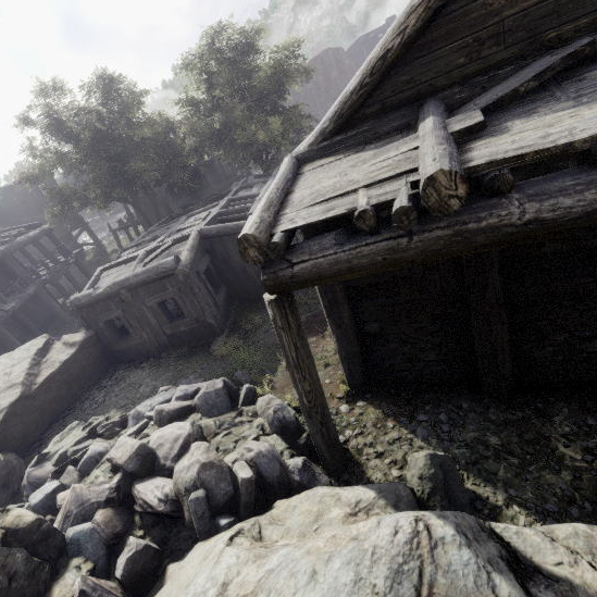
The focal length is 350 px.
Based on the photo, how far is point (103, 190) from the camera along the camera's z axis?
23.4 metres

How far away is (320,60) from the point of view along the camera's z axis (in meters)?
57.6

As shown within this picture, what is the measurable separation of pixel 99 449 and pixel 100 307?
239 inches

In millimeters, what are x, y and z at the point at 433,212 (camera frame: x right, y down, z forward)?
(1313, -836, 3530)

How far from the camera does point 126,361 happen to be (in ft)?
41.9

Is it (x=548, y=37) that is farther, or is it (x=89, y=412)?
(x=89, y=412)

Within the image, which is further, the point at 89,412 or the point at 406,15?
the point at 89,412

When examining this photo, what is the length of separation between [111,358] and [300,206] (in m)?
11.3

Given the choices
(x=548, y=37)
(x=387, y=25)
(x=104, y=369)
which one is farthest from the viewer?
(x=387, y=25)

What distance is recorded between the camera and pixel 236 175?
31.5 meters

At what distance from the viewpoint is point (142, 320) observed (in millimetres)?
11816

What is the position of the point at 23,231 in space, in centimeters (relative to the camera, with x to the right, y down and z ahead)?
(-1679, -407, 2050)

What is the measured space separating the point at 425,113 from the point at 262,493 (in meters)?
6.09

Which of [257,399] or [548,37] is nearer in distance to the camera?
[548,37]

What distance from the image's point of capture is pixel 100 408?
10461 mm

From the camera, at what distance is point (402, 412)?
6.79 meters

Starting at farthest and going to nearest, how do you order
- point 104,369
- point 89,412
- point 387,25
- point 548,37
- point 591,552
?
1. point 387,25
2. point 104,369
3. point 89,412
4. point 548,37
5. point 591,552

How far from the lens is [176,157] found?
26.4 m

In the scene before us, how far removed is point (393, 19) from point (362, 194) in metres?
68.6

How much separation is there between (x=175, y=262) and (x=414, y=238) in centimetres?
874

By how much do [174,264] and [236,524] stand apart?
25.6ft

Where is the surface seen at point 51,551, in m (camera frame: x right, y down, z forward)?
(-3.68, 3.77, 4.85)

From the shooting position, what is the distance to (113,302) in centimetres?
1162
